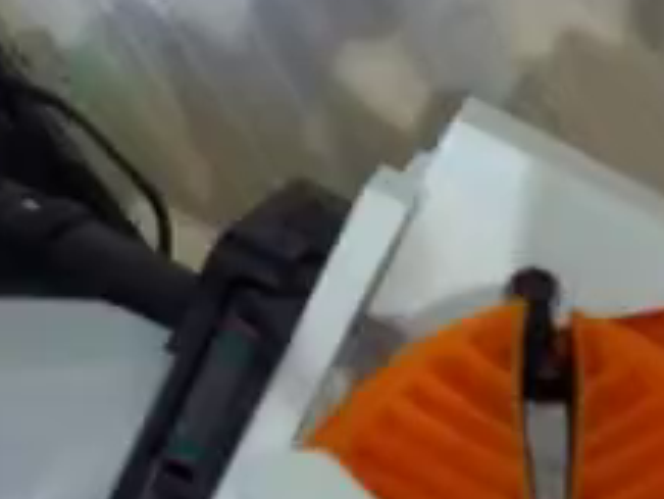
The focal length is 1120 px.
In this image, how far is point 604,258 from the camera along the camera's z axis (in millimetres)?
207

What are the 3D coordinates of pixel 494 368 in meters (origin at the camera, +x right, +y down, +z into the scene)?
(0.024, 0.018, 0.164)

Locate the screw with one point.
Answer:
(533,304)

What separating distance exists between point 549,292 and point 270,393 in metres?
0.05

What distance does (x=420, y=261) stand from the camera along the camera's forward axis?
201mm

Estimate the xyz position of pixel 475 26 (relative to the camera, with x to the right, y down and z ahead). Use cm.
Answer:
(4.7, -7.2, 36.3)

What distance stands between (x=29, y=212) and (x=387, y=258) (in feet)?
0.24

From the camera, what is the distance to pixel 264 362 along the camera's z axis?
0.653ft

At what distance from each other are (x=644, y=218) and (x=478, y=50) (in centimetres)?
17.2

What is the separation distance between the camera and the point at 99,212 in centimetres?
41.0

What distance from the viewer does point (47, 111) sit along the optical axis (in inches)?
16.17

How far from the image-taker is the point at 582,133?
1.192 feet

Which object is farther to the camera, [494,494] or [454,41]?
[454,41]

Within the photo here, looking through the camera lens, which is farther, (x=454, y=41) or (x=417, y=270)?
(x=454, y=41)

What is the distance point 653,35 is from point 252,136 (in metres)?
0.14

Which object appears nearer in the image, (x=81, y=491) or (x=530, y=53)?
(x=81, y=491)

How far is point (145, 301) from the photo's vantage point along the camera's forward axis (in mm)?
220

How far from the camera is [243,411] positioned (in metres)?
0.20
